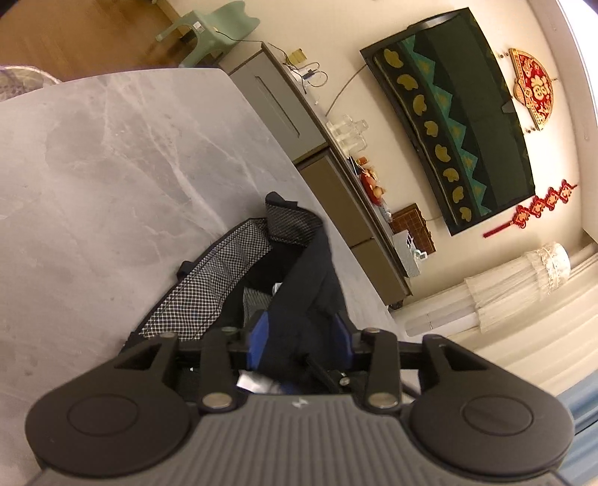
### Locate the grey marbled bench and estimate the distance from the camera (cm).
(111, 168), 19 cm

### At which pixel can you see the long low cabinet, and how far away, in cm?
(329, 179), 147 cm

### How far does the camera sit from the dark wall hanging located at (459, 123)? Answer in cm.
141 cm

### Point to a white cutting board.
not in frame

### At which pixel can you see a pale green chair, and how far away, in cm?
(212, 29), 114 cm

